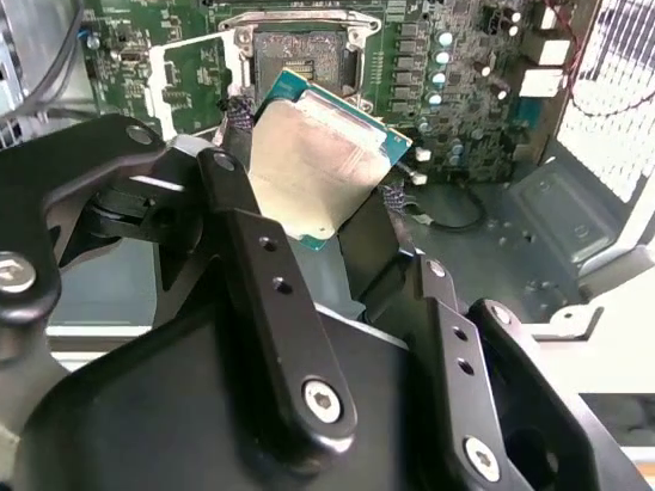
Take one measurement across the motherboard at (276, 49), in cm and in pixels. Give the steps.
Actual size ≈ 30.1 cm
Edge pixels: (85, 49), (569, 49)
Size in the image = 569 - 85 = 484 px
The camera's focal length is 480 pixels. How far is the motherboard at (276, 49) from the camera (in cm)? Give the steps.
Depth = focal length · actual size / size in the image = 480 · 30.1 / 484 = 29.9 cm
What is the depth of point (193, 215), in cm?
10.7
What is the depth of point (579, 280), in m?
0.24
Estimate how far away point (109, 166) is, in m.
0.09
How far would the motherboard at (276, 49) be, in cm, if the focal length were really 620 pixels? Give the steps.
Depth = focal length · actual size / size in the image = 620 · 30.1 / 484 = 38.6 cm
